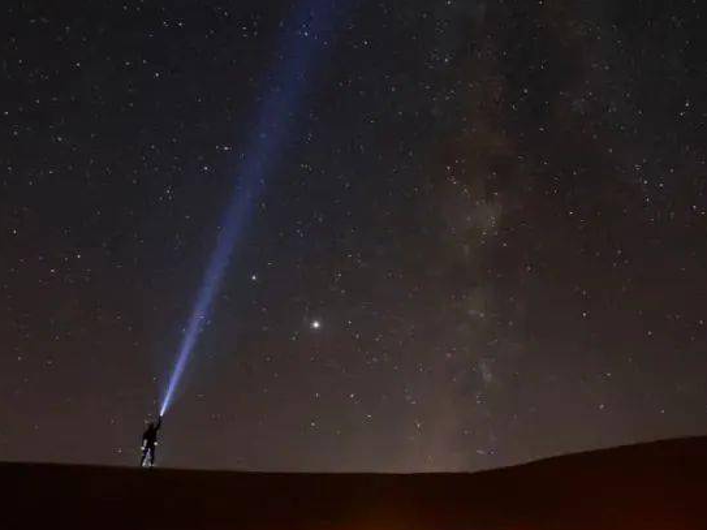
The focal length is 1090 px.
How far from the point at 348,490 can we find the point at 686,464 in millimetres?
8956

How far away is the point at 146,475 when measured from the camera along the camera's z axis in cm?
2652

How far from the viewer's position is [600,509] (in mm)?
26793

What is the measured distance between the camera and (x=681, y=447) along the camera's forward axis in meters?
29.7

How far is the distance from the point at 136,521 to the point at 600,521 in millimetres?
10890

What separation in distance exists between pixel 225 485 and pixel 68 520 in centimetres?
438

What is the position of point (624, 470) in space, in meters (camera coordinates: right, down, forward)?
(7.25, 5.52, 28.95)

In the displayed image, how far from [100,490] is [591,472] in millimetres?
12828

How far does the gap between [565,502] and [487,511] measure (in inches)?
80.4

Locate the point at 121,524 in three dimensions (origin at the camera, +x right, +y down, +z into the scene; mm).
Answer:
(-4875, 5474, 23683)

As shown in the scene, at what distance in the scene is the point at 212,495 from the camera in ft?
85.3

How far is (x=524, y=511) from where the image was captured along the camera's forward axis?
26990mm

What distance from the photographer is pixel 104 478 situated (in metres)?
25.9

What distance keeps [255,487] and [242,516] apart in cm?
184

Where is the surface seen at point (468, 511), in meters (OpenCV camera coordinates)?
(2.84, 6.08, 27.02)

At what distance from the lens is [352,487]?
2810 centimetres

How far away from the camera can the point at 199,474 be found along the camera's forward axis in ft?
88.8

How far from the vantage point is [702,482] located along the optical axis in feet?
89.9
